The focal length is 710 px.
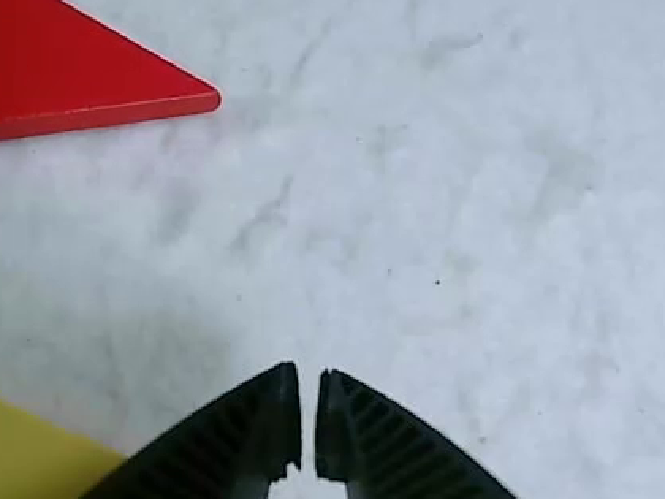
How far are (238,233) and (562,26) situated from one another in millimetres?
127

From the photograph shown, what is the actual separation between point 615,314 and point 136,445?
127 mm

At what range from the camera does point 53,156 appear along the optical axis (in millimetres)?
173

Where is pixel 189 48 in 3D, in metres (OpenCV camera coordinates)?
(-0.038, -0.053, 0.193)

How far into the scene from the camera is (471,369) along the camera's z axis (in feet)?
0.576

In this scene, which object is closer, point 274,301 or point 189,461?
point 189,461

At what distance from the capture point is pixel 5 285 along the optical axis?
0.159m

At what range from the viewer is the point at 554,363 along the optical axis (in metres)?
0.181

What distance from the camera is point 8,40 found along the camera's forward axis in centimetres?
17.5

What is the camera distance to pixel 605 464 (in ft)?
0.571

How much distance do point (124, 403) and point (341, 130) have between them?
0.294 ft

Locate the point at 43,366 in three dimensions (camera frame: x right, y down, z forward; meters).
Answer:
(-0.062, 0.025, 0.154)

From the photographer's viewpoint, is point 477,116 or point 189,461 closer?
point 189,461

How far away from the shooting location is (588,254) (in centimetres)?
19.6

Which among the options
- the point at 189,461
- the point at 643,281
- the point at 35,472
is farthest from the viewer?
the point at 643,281

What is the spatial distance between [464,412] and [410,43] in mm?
107

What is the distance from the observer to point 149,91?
0.177 m

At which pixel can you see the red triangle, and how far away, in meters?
[16, 54], 0.174 meters
